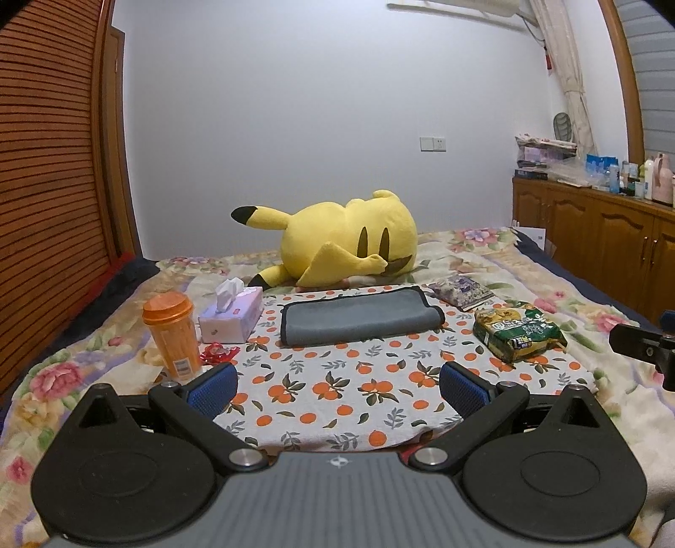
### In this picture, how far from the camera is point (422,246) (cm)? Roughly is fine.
Close to 114 cm.

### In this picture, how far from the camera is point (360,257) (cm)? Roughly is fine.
Close to 82 cm.

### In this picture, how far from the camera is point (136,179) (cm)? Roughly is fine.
Close to 171 cm.

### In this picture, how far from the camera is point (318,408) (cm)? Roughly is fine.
Close to 40 cm.

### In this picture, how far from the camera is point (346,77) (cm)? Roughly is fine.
Close to 160 cm.

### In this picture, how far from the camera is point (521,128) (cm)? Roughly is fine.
Close to 173 cm.

